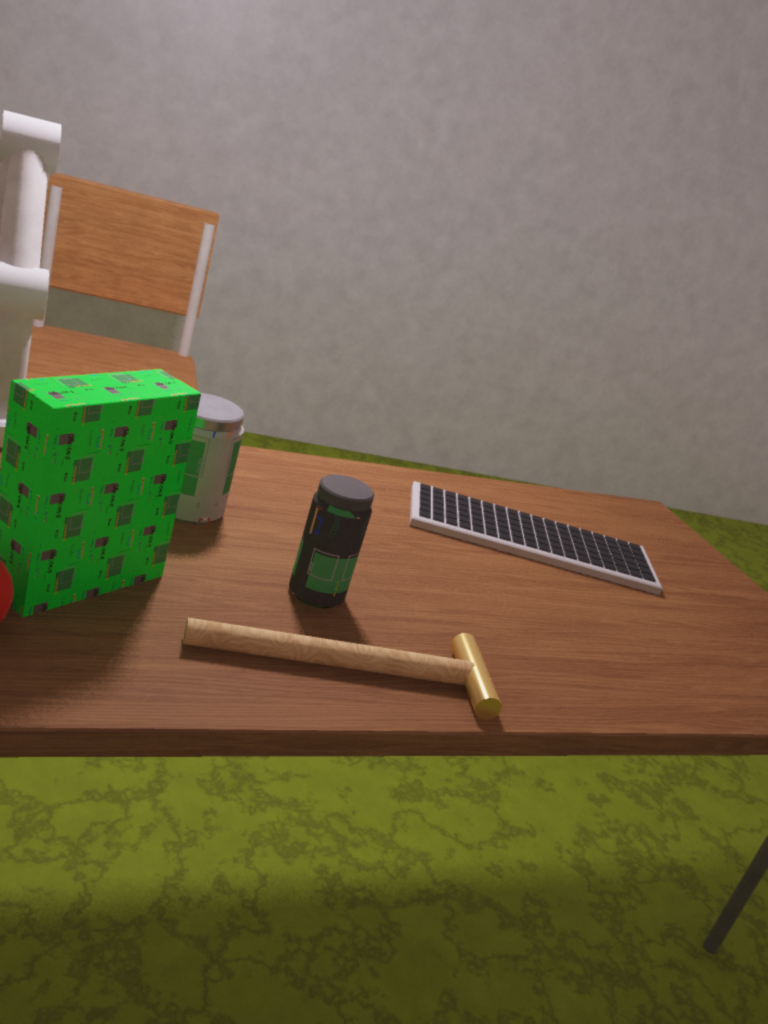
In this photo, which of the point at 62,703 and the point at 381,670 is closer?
the point at 62,703

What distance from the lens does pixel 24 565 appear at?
83.8cm

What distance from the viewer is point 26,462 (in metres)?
0.808

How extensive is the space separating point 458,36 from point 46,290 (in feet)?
7.816

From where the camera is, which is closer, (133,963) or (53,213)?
(133,963)

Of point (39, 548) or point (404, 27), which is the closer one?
point (39, 548)

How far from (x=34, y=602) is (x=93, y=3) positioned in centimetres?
250.4

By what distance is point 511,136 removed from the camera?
10.436 ft

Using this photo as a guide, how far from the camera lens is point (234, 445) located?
1.080 metres

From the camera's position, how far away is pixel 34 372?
2.179m

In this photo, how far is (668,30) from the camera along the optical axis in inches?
123.29

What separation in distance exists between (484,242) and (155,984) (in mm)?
2632

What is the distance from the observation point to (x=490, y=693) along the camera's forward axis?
0.912m

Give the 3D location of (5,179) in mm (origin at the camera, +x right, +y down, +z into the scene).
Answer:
(-440, -387, 1097)

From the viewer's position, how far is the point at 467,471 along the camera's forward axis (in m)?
3.752

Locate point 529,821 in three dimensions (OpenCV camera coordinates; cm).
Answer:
(30.5, 64.8, 197.6)

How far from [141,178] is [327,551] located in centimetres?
239.9
